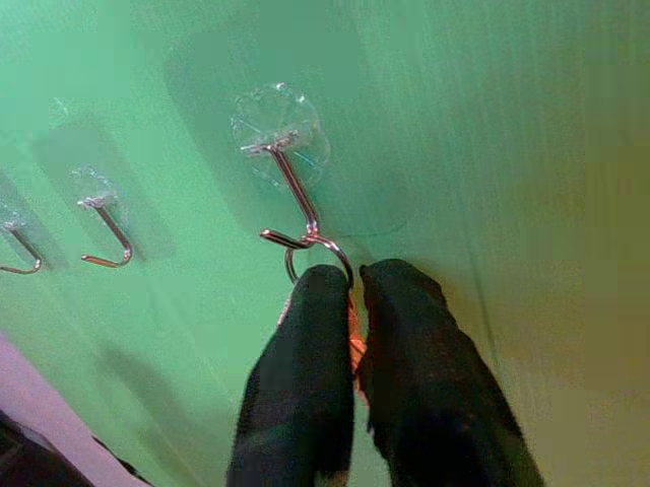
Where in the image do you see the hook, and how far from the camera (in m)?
(296, 187), 0.100 m

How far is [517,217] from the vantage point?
83 mm

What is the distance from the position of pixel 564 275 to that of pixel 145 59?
0.361ft

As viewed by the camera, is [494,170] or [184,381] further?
[184,381]

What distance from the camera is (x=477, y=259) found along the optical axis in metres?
0.092

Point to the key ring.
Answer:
[316, 256]

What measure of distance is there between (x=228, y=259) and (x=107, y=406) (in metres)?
0.244

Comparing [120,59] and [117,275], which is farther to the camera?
[117,275]

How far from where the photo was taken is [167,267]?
150 millimetres

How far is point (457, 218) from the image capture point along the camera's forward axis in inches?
3.49

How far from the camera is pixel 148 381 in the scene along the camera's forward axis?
0.754 ft

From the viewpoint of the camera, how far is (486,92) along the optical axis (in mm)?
74

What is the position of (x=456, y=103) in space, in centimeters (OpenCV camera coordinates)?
(2.5, -2.5, 7.7)

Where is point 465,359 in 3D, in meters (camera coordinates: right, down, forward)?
(0.023, 0.020, 0.067)

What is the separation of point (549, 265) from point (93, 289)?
0.191 metres

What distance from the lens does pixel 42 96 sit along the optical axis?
131mm

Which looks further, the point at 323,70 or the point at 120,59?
the point at 120,59

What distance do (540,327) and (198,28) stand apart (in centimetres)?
10.3

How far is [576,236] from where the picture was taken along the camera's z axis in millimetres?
80
